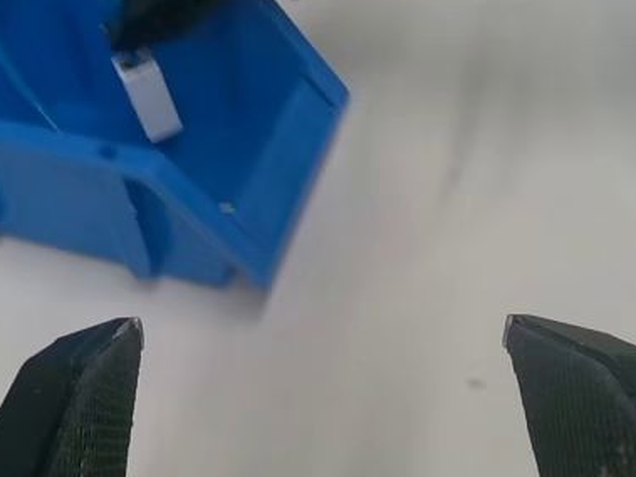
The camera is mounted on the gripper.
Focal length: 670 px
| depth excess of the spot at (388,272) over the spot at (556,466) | 0.199 m |
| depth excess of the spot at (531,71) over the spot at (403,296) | 0.094 m |
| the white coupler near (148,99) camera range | 0.312 m |
